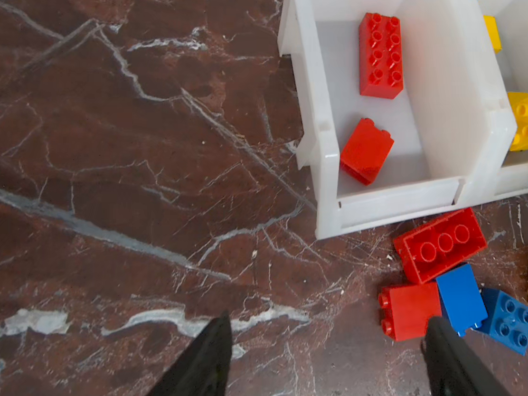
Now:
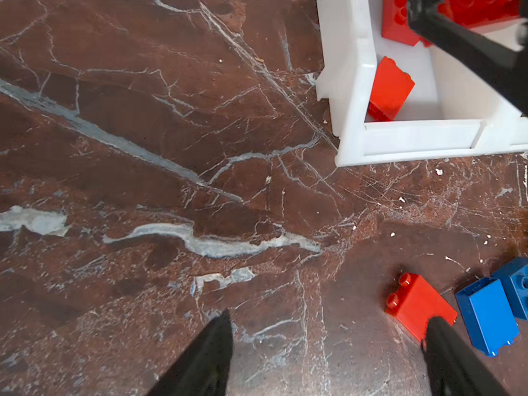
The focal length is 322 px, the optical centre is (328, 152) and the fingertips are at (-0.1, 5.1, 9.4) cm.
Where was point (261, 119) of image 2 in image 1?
[245, 194]
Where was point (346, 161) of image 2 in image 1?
[325, 235]
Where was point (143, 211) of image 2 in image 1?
[137, 300]
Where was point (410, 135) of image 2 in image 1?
[387, 202]
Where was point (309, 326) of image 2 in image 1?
out of view
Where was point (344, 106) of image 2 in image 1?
[317, 185]
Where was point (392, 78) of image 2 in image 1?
[371, 139]
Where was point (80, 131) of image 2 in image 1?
[76, 230]
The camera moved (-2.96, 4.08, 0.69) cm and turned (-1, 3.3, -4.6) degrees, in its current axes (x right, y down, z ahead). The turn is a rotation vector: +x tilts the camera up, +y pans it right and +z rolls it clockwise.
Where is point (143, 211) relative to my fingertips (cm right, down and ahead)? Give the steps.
Match in image 1: (137, 300)
Lens distortion: small, but non-square pixels can throw off triangulation
Estimated depth ≈ 18.9 cm
Right of the camera ≈ -10.9 cm
Down from the camera ≈ 3.2 cm
From the fingertips = (right, down, depth) - fingertips = (-10.9, 3.2, 18.9) - (-0.1, 5.1, 9.4) = (-10.8, -1.9, 9.5) cm
Would closing now pinch that exact spot? no
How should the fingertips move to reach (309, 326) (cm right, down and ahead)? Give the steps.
Match in image 1: out of view, so can't triangulate
Estimated depth ≈ 20.4 cm
Right of the camera ≈ -1.2 cm
Down from the camera ≈ 10.4 cm
From the fingertips = (right, down, depth) - fingertips = (-1.2, 10.4, 20.4) - (-0.1, 5.1, 9.4) = (-1.1, 5.3, 11.0) cm
Would closing now pinch that exact spot? no
